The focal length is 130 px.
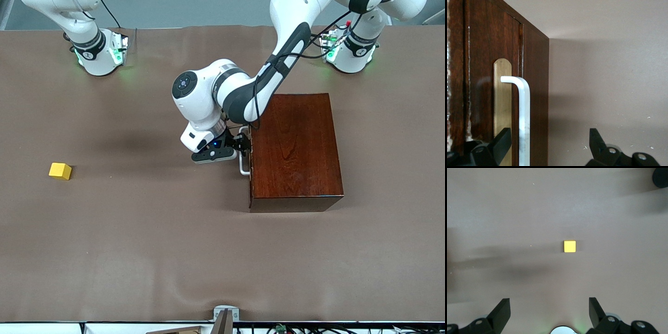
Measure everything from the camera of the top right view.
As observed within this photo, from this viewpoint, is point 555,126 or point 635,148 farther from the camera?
point 555,126

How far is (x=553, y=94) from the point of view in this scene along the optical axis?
299 millimetres

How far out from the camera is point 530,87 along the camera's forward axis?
22.0 centimetres

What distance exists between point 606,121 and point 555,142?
122mm

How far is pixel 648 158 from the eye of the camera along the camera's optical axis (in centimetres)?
9.3

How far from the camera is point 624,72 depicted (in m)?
0.253

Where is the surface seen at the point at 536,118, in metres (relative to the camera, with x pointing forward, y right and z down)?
(0.246, -0.040, 0.063)

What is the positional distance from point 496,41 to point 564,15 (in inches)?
7.44

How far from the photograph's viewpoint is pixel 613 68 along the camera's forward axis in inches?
10.20

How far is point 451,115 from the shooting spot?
0.352 feet

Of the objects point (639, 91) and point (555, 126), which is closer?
point (639, 91)

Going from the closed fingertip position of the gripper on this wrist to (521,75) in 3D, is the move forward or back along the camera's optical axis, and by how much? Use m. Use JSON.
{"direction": "forward", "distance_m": 0.032}

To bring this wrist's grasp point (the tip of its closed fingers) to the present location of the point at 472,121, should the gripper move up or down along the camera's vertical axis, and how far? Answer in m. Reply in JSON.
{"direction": "up", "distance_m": 0.028}

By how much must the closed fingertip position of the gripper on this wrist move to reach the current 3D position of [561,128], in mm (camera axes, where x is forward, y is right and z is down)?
(131, 17, 35)

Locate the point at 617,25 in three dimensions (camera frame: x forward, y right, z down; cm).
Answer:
(25.5, 11.4, -11.3)

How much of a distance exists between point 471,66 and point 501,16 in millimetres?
73

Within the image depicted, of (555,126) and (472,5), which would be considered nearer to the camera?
(472,5)

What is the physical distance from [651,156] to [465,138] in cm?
15.2

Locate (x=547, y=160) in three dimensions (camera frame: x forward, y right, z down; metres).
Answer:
(0.301, -0.026, 0.171)

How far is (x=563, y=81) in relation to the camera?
0.292 meters

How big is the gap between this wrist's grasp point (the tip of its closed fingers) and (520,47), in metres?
0.128

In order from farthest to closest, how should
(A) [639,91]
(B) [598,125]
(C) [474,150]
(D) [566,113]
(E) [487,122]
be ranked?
(D) [566,113], (B) [598,125], (A) [639,91], (E) [487,122], (C) [474,150]

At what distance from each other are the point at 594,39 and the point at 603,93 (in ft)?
0.359

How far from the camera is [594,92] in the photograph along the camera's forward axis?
0.271m

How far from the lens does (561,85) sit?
29.3 cm

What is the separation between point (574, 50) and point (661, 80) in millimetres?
169

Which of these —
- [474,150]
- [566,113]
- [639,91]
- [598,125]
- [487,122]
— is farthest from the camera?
[566,113]
